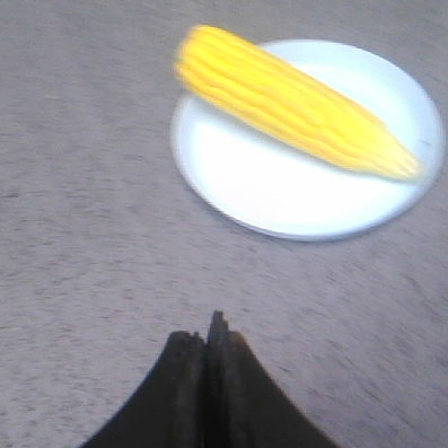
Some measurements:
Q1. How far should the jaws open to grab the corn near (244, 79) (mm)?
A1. Maybe 45 mm.

